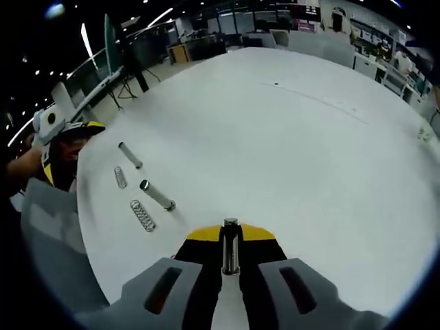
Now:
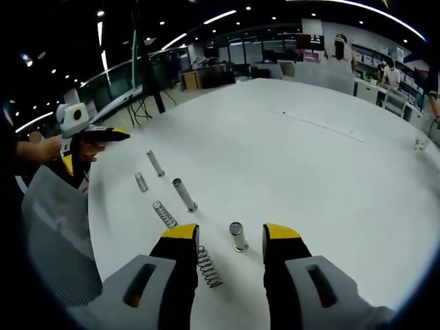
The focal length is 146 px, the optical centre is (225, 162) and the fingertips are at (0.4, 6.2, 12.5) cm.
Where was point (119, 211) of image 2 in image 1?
[103, 211]
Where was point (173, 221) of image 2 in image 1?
[151, 223]
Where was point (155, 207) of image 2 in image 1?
[132, 207]
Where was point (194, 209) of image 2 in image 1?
[172, 207]
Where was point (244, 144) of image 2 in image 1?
[231, 124]
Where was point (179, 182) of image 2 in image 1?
[147, 184]
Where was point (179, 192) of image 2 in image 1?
[150, 194]
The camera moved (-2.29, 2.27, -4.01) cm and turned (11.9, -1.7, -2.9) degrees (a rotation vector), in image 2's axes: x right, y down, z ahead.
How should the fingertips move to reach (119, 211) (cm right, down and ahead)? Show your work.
In image 1: (103, 211)
Lens distortion: too large to triangulate
Depth ≈ 20.7 cm
Right of the camera ≈ -19.6 cm
Down from the camera ≈ 9.0 cm
Offset = (right, down, depth) − fingertips = (-19.6, 9.0, 20.7) − (0.4, 6.2, 12.5) = (-20.0, 2.8, 8.2) cm
Would closing now pinch that exact spot? no
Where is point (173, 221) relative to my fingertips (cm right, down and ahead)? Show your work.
In image 1: (151, 223)
Lens distortion: too large to triangulate
Depth ≈ 18.1 cm
Right of the camera ≈ -7.2 cm
Down from the camera ≈ 8.1 cm
Offset = (right, down, depth) − fingertips = (-7.2, 8.1, 18.1) − (0.4, 6.2, 12.5) = (-7.6, 1.9, 5.6) cm
Would closing now pinch that exact spot? no
